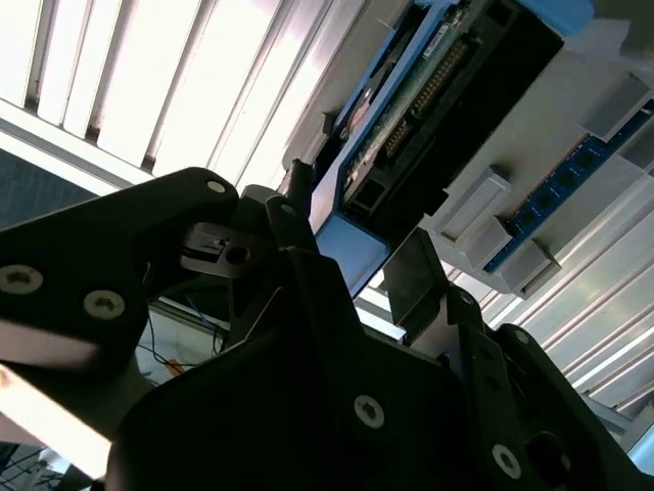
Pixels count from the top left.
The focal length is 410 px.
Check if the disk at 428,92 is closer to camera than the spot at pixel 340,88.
yes
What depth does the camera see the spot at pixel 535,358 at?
10.6 centimetres
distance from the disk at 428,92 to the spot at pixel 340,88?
14.9 centimetres
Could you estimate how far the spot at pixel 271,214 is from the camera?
10.7 centimetres
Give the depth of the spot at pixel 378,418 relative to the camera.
6.3 centimetres
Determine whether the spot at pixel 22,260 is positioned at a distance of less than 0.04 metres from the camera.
no
